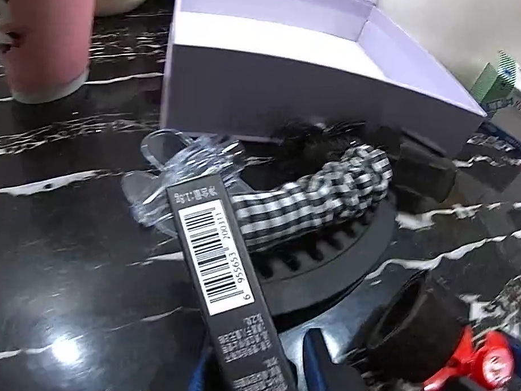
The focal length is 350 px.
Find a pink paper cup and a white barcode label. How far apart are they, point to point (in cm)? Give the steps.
Pink paper cup: pixel (33, 25), depth ≈ 13.6 cm
White barcode label: pixel (225, 289), depth ≈ 9.6 cm
Difference across the image ≈ 17.8 cm
Depth difference = 13.6 - 9.6 = 4.0 cm
Straight-line distance = √(difference across the image² + depth difference²) = √(17.8² + 4.0²) = 18.2 cm
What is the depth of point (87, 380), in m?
0.110
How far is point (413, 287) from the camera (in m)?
0.137
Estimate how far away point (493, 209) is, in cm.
23.9
